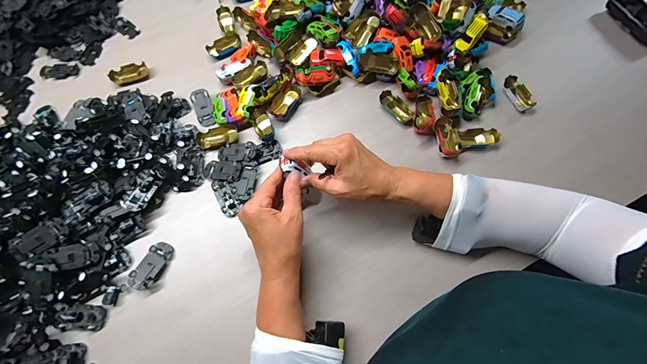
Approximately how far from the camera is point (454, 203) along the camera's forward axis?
1.141ft

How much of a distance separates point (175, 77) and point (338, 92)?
29.4cm

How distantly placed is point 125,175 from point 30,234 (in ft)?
0.409

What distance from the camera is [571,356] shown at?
0.184 metres

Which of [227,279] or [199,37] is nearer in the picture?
[227,279]

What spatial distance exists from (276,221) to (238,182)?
0.447 feet

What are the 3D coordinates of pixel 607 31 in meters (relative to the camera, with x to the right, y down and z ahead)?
(0.510, -0.269, 0.517)

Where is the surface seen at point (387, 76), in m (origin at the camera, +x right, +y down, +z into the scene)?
(0.111, -0.182, 0.498)

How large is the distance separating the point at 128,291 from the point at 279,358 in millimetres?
236

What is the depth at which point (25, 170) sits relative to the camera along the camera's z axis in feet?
1.322

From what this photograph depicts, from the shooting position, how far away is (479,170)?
44.0 centimetres

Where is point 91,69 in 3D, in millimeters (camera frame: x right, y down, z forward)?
(-421, -204, 522)

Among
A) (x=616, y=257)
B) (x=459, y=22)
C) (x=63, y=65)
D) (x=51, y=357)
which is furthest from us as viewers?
(x=63, y=65)

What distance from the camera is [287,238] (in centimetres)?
32.3

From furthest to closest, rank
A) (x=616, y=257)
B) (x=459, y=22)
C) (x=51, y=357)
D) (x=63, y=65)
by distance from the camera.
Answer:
1. (x=63, y=65)
2. (x=459, y=22)
3. (x=51, y=357)
4. (x=616, y=257)

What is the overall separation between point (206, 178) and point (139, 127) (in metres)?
0.128

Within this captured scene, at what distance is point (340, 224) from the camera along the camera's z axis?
43.4cm

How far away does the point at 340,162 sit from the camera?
0.333 meters

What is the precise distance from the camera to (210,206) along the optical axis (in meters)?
0.431

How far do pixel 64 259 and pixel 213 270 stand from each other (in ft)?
0.609

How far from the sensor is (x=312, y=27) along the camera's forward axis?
1.701 feet

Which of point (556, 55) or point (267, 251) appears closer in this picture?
point (267, 251)

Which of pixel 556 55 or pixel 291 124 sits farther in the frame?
pixel 556 55
